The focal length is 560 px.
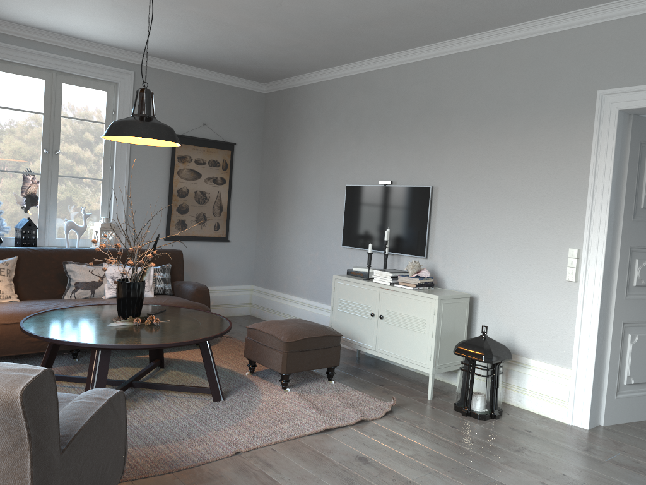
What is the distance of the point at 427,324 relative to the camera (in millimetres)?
4044

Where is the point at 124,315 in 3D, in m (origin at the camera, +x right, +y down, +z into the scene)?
(-1.28, 0.49, 3.61)

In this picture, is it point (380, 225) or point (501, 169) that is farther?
point (380, 225)

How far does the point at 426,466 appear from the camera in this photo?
116 inches

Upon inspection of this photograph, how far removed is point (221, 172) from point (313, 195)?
1.17 metres

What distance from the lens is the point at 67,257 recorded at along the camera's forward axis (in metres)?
4.80

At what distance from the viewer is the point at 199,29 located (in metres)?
4.69

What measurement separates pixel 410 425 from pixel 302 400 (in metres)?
0.72

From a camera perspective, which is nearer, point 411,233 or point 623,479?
point 623,479

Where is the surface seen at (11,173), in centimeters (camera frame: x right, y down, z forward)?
(-282, -59, 505)

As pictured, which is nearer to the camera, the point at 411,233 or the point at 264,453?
the point at 264,453

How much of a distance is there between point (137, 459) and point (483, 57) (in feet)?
12.0

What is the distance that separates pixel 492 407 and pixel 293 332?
1435mm

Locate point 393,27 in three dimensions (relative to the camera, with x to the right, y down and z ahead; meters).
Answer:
(0.54, -1.62, 4.29)

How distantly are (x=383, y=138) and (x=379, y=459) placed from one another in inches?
119

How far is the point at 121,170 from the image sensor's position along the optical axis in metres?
5.62

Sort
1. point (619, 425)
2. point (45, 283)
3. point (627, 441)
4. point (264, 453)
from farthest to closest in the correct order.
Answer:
1. point (45, 283)
2. point (619, 425)
3. point (627, 441)
4. point (264, 453)

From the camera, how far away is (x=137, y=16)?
444 cm

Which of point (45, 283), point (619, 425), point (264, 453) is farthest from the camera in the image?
point (45, 283)

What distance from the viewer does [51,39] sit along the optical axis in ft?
16.8

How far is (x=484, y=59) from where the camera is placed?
4.33 meters

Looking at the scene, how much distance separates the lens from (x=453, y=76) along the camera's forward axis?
4.55 metres

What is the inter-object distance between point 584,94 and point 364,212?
7.10 ft
